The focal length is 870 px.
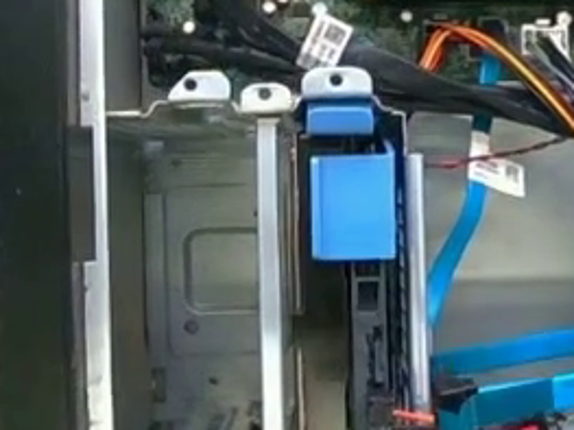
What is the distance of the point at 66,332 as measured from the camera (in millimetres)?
206

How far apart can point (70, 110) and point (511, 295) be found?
0.761ft

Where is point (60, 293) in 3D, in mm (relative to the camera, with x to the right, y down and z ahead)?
(-51, 18, 205)

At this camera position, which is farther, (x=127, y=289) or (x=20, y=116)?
(x=127, y=289)

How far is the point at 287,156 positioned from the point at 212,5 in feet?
0.356

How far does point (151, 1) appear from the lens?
355mm

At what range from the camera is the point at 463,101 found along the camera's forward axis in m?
0.297

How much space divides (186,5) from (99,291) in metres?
0.177

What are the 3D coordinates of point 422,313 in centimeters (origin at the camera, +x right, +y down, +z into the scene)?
(3.6, 2.6, 22.8)

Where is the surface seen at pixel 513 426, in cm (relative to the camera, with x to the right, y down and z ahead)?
(6.0, 5.6, 22.7)

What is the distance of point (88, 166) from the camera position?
0.683 ft

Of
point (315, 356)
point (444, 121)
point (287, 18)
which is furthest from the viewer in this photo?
point (287, 18)

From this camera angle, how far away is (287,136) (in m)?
0.225

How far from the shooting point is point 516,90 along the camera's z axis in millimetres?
309

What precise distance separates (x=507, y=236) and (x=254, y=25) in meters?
0.150

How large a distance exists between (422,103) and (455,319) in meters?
0.116

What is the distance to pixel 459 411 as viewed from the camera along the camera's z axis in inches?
8.83

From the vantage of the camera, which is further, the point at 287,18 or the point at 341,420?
the point at 287,18

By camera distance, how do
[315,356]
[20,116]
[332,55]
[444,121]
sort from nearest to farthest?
[20,116] < [315,356] < [332,55] < [444,121]

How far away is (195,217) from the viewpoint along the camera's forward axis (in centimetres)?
37.5

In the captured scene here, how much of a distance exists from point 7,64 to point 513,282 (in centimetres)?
24.4

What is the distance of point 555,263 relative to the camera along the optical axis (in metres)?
0.372

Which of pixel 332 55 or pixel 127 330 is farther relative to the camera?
pixel 127 330
